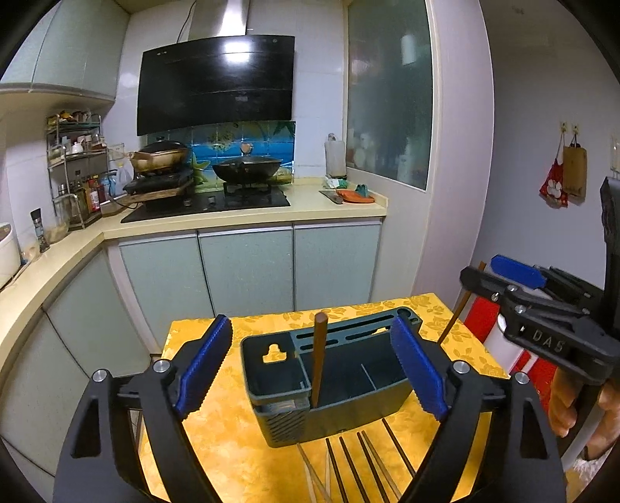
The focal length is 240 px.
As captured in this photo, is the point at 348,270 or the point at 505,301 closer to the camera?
the point at 505,301

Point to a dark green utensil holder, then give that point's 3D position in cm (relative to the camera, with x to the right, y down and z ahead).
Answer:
(329, 391), at (2.6, 17.2, 27.2)

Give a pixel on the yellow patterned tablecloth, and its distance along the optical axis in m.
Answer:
(233,445), 0.245 m

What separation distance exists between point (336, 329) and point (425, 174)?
2.168 ft

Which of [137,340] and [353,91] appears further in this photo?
[353,91]

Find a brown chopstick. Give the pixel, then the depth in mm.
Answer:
(320, 360), 151 mm

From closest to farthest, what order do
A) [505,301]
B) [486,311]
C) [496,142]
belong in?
1. [505,301]
2. [486,311]
3. [496,142]

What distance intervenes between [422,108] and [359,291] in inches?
33.15

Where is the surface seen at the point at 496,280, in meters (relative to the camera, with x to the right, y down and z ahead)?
(0.131, 0.016, 0.130)

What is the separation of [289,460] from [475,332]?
76.6 centimetres

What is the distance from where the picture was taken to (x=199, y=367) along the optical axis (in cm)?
8.1

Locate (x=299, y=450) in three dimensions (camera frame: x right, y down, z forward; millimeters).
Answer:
(-14, 263, 247)

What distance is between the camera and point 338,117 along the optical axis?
1.250 meters

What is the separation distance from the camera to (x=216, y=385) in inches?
13.31

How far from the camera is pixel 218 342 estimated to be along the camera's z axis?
101mm

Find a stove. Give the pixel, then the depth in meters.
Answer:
(233, 201), 0.962 meters

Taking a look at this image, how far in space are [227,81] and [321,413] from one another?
133.0 centimetres

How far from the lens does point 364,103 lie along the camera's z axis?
1.005m

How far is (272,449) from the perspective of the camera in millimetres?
247

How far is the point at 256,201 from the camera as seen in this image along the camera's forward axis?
971 mm

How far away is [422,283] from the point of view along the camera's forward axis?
2.711ft
